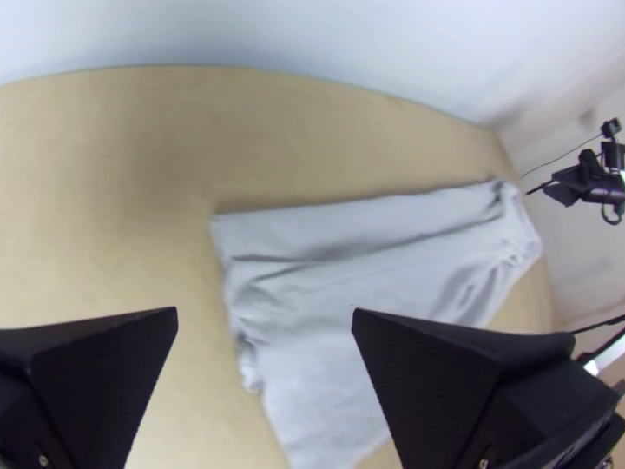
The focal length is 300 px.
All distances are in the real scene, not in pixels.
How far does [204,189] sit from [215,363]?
0.401ft

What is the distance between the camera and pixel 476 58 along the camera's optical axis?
42.7 cm

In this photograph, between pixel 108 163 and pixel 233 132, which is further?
pixel 233 132

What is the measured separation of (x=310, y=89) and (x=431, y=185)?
0.205 m

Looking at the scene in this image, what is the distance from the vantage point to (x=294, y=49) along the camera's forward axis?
0.299 m

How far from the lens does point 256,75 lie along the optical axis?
27.7cm

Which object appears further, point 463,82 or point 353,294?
point 463,82

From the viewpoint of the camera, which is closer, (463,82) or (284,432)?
(284,432)

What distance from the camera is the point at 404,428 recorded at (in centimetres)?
7.0

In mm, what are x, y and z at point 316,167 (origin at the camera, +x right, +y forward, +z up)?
(4, 275, 62)

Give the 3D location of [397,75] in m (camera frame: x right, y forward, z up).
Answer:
(0.146, 0.426, 0.256)

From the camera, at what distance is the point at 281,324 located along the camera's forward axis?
0.658 feet

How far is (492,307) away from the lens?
0.397m

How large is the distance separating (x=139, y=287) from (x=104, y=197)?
2.61 inches

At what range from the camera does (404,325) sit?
7.8 cm

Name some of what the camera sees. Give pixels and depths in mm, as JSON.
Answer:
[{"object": "shirt", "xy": [336, 279], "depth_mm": 235}]

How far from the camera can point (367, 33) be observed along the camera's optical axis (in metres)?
0.309

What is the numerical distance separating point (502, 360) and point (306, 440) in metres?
0.193
